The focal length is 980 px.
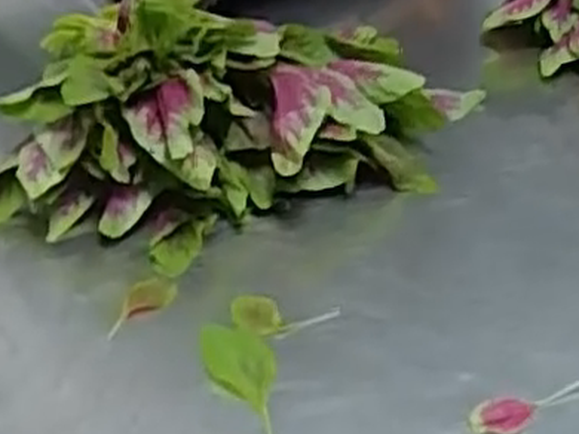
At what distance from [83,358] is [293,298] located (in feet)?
0.45

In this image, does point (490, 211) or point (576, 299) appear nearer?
point (576, 299)

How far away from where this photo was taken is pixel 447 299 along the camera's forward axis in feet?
2.12

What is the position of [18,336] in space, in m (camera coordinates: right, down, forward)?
(-0.171, 0.075, 0.642)

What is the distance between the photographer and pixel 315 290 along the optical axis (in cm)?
66.1

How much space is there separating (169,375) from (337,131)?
210 millimetres

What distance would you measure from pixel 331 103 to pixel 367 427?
0.24 meters

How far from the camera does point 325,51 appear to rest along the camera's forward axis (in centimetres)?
78.3

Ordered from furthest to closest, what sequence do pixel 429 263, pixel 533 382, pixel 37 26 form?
pixel 37 26 → pixel 429 263 → pixel 533 382

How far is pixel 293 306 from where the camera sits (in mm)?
648

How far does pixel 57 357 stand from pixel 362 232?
0.744 feet

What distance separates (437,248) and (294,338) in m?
0.13

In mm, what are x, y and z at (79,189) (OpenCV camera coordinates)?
(-153, -21, 728)

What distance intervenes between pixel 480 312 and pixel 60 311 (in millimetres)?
273

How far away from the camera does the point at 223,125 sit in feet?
2.36

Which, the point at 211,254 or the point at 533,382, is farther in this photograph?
the point at 211,254

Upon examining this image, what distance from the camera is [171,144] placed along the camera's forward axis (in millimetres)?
646

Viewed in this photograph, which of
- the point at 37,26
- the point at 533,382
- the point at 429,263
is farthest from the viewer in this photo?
the point at 37,26

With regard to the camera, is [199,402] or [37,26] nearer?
[199,402]

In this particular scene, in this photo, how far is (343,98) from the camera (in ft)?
2.36

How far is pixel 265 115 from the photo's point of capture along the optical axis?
730 millimetres

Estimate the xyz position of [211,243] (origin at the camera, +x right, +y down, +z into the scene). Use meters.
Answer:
(-0.055, 0.018, 0.700)

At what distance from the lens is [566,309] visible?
0.63 m
